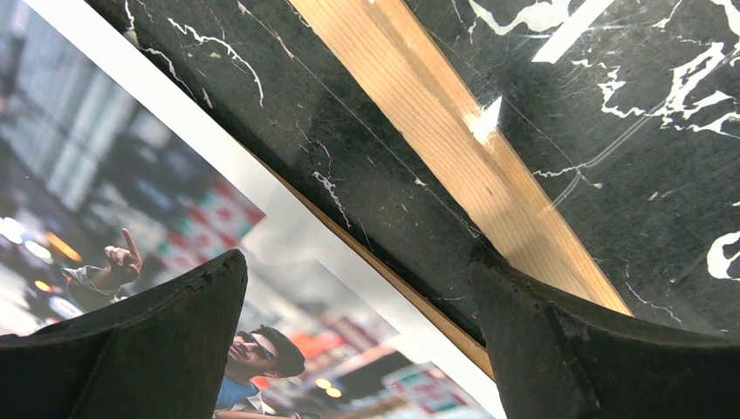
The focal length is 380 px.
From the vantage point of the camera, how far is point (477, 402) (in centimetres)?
19.0

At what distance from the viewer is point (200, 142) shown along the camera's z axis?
0.14m

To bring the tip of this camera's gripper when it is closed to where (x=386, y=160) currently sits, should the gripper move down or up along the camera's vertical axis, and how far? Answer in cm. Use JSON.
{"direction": "up", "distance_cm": 3.7}

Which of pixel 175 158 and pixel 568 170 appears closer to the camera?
pixel 568 170

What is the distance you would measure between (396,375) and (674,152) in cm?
15.0

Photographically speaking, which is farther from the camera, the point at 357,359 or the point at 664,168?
the point at 357,359

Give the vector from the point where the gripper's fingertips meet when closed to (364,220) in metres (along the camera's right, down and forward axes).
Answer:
(0.003, -0.015, 0.002)

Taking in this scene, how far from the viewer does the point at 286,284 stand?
17.4cm

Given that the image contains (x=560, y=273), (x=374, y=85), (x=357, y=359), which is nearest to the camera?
(x=374, y=85)

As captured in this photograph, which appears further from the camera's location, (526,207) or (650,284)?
(650,284)

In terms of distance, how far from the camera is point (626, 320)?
8.1 centimetres

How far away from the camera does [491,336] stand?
0.13 m

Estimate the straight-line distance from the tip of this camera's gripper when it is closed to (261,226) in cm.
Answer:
4.3

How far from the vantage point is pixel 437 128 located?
0.350ft

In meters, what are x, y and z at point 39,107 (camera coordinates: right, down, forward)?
(-0.129, -0.042, 0.148)

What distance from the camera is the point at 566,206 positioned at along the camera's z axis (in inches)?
5.16

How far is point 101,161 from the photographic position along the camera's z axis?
0.16 meters

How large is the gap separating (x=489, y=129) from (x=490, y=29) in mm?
29

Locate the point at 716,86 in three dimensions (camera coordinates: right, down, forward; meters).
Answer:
(0.098, -0.035, 0.104)

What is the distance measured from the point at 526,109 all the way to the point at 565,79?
0.01 meters

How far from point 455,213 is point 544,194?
31mm

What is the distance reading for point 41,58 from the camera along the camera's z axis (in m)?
0.14

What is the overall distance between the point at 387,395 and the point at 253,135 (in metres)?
0.15

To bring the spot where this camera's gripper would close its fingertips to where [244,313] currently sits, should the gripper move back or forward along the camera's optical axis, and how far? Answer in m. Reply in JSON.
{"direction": "forward", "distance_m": 0.042}

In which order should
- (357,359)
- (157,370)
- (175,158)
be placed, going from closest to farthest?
1. (157,370)
2. (175,158)
3. (357,359)

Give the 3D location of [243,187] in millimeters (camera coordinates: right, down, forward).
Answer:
(-47, -10, 148)

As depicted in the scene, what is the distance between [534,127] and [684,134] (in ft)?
0.14
